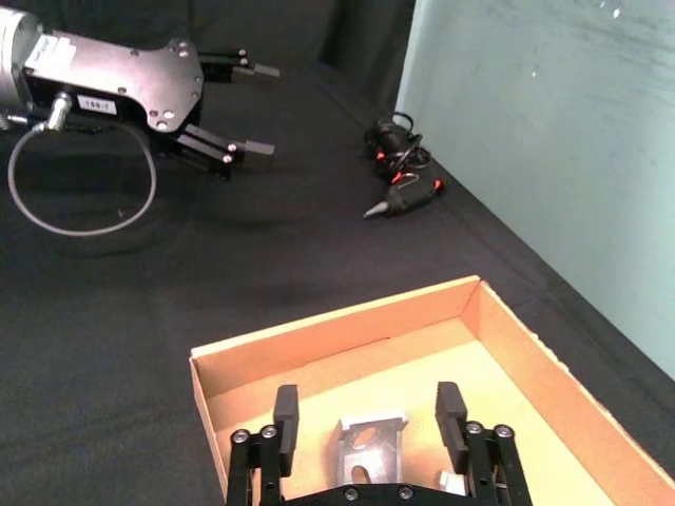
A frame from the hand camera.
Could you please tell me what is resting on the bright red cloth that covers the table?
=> The cloth covering the table is actually black, and an open box and a dark tool with a cord are resting on it.
Of pixel 40,26 and pixel 370,198, which one is farther from the camera? Reply in plain English.
=> Out of pixel 370,198 and pixel 40,26, the one further from the camera is pixel 370,198.
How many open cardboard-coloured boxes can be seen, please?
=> Just one
Estimate depth: the point near 369,446. Reply in plain English.
=> From where the picture was taken, the point near 369,446 is about 0.219 m away.
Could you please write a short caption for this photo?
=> Robot grippers at a workspace
For this image, determine the depth of pixel 582,381. Reply in plain English.
=> Pixel 582,381 appears at a camera distance of 0.302 m.
